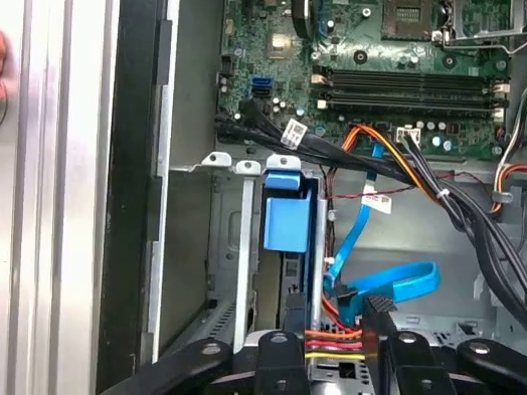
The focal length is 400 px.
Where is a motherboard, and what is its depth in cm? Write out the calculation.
Location: (349, 7)
Edges: (224, 15), (497, 37)
Span in pixels = √((497 − 224)² + (37 − 15)²) = 274 px
Physical span ≈ 22.7 cm
Depth = focal length × physical span ÷ span in pixels = 400 × 22.7 ÷ 274 = 33.1 cm
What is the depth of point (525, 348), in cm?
29.2
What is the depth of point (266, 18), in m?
0.344
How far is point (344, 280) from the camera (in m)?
0.354
